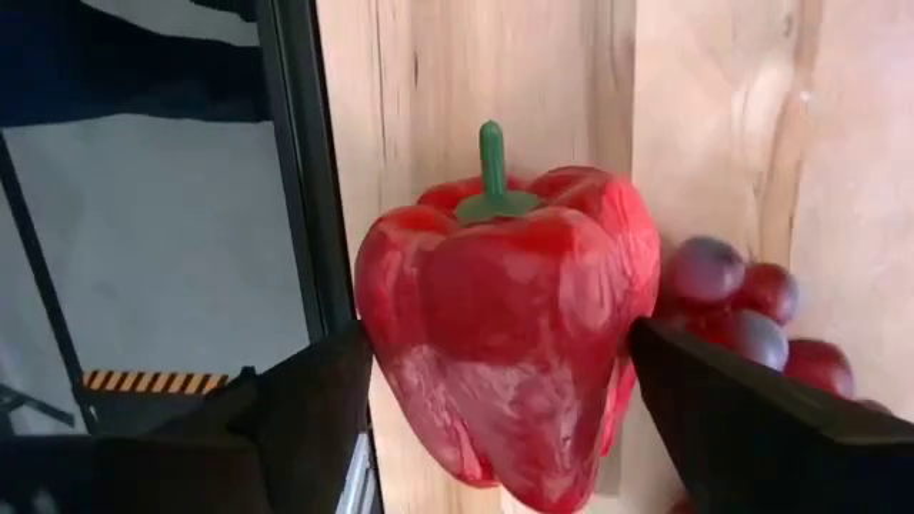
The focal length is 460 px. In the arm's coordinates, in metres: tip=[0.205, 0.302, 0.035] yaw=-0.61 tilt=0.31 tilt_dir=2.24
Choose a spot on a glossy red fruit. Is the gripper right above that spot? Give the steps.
Glossy red fruit: at (766, 294)
Where the gripper would land: (511, 335)
Offset right in the picture ≈ 0.062 m
Offset up in the picture ≈ 0.004 m
Picture right, in the arm's axes = (cos(yaw), sin(yaw)) = (cos(-0.61), sin(-0.61)) = (0.820, -0.573)
Picture up, in the arm's axes = (-sin(yaw), cos(yaw)) = (0.573, 0.820)
Move = offset right * picture right + offset up * picture up = 0.062 * (0.820, -0.573) + 0.004 * (0.573, 0.820) = (0.053, -0.032) m
Goal = tip + move = (0.205, 0.302) + (0.053, -0.032) = (0.258, 0.270) m
Length of the move = sqrt(0.053^2 + (-0.032)^2) = 0.062 m
Lined up (within 0.02 m)? 0.062 >= 0.02, so no
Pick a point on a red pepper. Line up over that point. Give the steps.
Red pepper: at (509, 269)
Where the gripper would land: (511, 335)
Offset right in the picture ≈ 0.003 m
Offset up in the picture ≈ 0.022 m
Picture right, in the arm's axes = (cos(yaw), sin(yaw)) = (cos(-0.61), sin(-0.61)) = (0.820, -0.573)
Picture up, in the arm's axes = (-sin(yaw), cos(yaw)) = (0.573, 0.820)
Move = offset right * picture right + offset up * picture up = 0.003 * (0.820, -0.573) + 0.022 * (0.573, 0.820) = (0.015, 0.016) m
Goal = tip + move = (0.205, 0.302) + (0.015, 0.016) = (0.220, 0.318) m
Length of the move = sqrt(0.015^2 + 0.016^2) = 0.022 m
Lined up before the move (within 0.02 m)? 0.022 >= 0.02, so no
